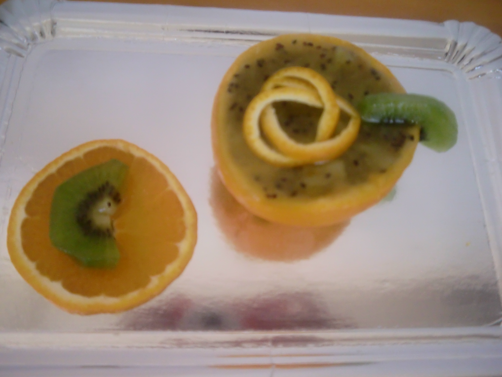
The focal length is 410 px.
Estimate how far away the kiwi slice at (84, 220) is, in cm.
17.2
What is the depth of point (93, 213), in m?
0.167
